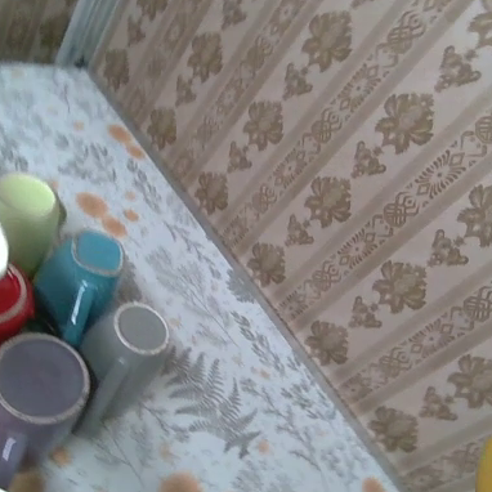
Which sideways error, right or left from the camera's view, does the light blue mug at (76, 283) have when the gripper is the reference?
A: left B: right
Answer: A: left
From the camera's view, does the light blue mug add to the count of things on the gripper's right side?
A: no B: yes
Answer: A: no
